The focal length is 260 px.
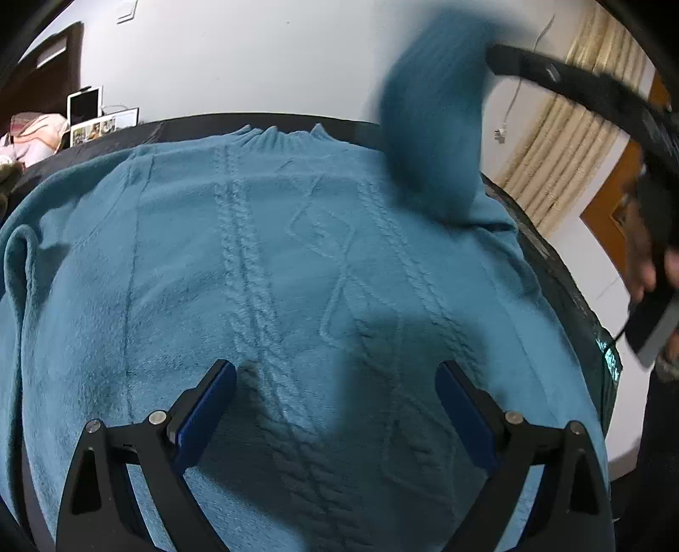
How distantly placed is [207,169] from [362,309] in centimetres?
18.4

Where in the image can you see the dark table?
(564, 272)

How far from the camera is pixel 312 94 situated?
2.349 feet

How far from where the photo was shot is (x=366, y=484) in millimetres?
94

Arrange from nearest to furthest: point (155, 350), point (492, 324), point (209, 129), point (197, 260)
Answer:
point (155, 350), point (197, 260), point (492, 324), point (209, 129)

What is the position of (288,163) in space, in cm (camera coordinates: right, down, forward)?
(-4.3, -11.5, 21.9)

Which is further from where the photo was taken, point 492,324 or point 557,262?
point 557,262

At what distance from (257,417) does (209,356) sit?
38 mm

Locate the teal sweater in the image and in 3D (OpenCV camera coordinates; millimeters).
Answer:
[254, 263], at (-50, -15, 156)

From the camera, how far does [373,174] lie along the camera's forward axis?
24.7cm

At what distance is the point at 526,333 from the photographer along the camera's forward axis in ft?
0.605

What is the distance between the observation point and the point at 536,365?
165 mm

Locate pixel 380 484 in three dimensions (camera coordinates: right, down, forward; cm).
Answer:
(2.1, 9.1, 9.5)

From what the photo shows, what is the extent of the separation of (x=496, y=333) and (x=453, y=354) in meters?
0.054

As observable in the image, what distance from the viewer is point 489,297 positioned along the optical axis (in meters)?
0.198

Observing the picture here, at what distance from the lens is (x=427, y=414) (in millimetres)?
123

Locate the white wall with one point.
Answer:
(254,55)

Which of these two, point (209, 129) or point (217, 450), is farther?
point (209, 129)

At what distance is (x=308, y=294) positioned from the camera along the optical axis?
0.153 metres

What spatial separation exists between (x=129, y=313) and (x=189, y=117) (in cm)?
37.6
